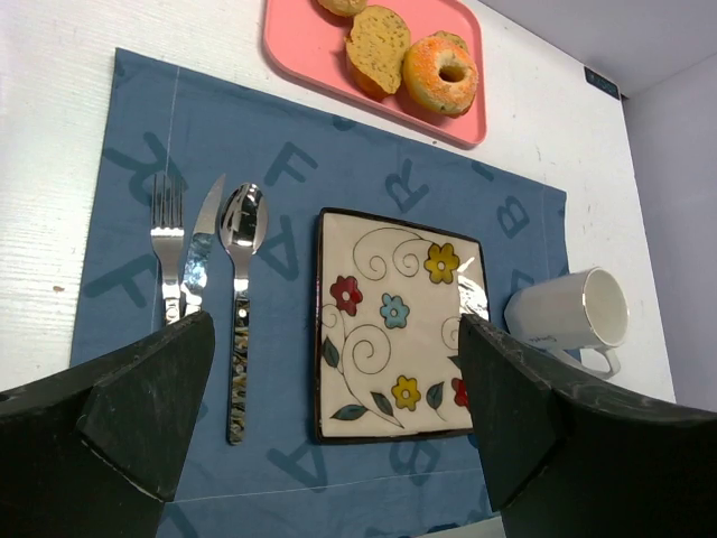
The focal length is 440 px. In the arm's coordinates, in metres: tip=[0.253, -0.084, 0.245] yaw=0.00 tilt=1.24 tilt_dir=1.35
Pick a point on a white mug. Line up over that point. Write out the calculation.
White mug: pixel (576, 311)
Spot straight below the gripper: (185, 368)
Error right in the image ~ 0.349 m
Error up in the image ~ 0.063 m
Image right, in the arm's axes = (cos(yaw), sin(yaw)) = (cos(0.00), sin(0.00)) = (1.000, 0.000)
Image up, in the arm's axes = (-sin(yaw), cos(yaw)) = (0.000, 1.000)
Move = error right * image right + error up * image up = 0.349 * (1.000, 0.000) + 0.063 * (0.000, 1.000) = (0.349, 0.063) m
New position = tip + move = (0.253, -0.084) + (0.349, 0.063) = (0.602, -0.021) m
Distance to move = sqrt(0.349**2 + 0.063**2) = 0.355 m
Lined up already (within 0.02 m)? 0.355 >= 0.02, so no
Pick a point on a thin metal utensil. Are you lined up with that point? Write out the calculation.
Thin metal utensil: pixel (244, 218)
Spot straight below the gripper: (185, 368)
Error right in the image ~ 0.031 m
Error up in the image ~ 0.124 m
Image right, in the arm's axes = (cos(yaw), sin(yaw)) = (cos(0.00), sin(0.00)) = (1.000, 0.000)
Image up, in the arm's axes = (-sin(yaw), cos(yaw)) = (0.000, 1.000)
Move = error right * image right + error up * image up = 0.031 * (1.000, 0.000) + 0.124 * (0.000, 1.000) = (0.031, 0.124) m
New position = tip + move = (0.253, -0.084) + (0.031, 0.124) = (0.284, 0.040) m
Distance to move = sqrt(0.031**2 + 0.124**2) = 0.128 m
Lined up (within 0.02 m)? 0.128 >= 0.02, so no
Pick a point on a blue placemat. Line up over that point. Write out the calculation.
Blue placemat: pixel (187, 123)
Spot straight below the gripper: (185, 368)
Error right in the image ~ -0.022 m
Error up in the image ~ 0.207 m
Image right, in the arm's axes = (cos(yaw), sin(yaw)) = (cos(0.00), sin(0.00)) = (1.000, 0.000)
Image up, in the arm's axes = (-sin(yaw), cos(yaw)) = (0.000, 1.000)
Move = error right * image right + error up * image up = -0.022 * (1.000, 0.000) + 0.207 * (0.000, 1.000) = (-0.022, 0.207) m
New position = tip + move = (0.253, -0.084) + (-0.022, 0.207) = (0.231, 0.123) m
Distance to move = sqrt((-0.022)**2 + 0.207**2) = 0.208 m
Lined up already (within 0.02 m)? 0.208 >= 0.02, so no
